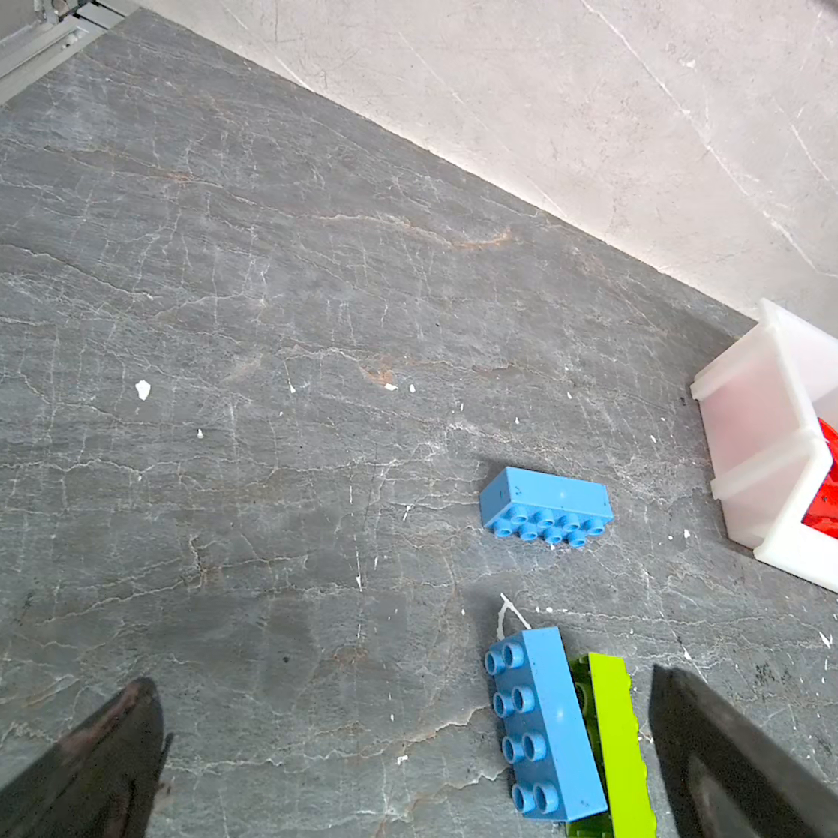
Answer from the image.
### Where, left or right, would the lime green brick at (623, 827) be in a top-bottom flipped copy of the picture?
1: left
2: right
2

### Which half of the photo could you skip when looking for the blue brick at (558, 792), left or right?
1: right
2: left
2

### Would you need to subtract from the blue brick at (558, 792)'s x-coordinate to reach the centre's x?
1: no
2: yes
2

